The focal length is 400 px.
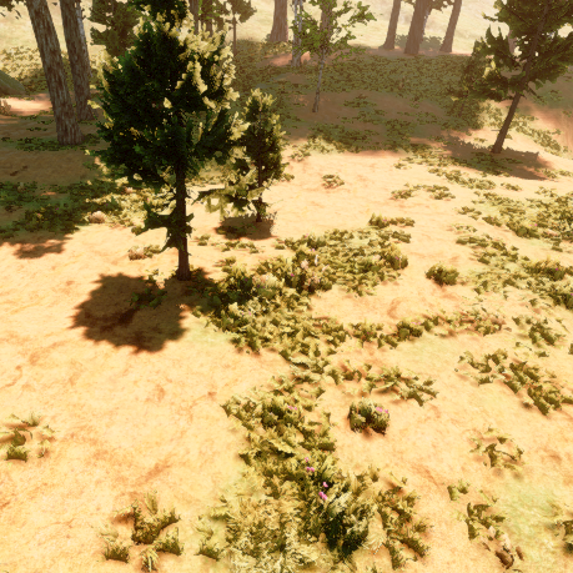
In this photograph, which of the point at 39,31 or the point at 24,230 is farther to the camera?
the point at 39,31

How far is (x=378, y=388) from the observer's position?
21.8 feet

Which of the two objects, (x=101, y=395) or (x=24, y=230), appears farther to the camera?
(x=24, y=230)

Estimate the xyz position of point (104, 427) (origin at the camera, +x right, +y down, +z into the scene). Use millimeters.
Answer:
(-2499, 1933, 5088)

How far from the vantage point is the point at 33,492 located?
4061 millimetres

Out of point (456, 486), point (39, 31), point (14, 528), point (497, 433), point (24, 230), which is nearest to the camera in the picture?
point (14, 528)

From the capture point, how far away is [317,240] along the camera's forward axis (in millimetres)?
10987

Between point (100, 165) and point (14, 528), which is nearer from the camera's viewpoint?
point (14, 528)

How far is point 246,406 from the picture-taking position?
5.84 m

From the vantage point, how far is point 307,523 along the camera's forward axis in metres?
4.39

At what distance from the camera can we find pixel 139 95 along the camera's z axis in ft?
20.8

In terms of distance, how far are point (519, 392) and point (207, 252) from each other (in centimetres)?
750

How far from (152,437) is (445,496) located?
12.6 ft

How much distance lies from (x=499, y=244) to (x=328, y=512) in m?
9.49

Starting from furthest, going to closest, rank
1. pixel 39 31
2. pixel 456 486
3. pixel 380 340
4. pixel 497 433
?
pixel 39 31
pixel 380 340
pixel 497 433
pixel 456 486

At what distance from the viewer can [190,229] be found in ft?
25.2

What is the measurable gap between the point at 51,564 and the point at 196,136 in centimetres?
1833

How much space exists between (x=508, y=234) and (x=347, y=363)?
7902mm

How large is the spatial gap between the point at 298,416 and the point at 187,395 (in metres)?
1.72

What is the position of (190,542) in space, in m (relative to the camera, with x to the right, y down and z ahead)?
(-1.04, 2.77, 4.03)

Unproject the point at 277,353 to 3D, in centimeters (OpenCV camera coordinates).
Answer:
(-19, 123, 711)

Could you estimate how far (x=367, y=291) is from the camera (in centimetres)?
930

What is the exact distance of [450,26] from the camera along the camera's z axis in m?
35.0
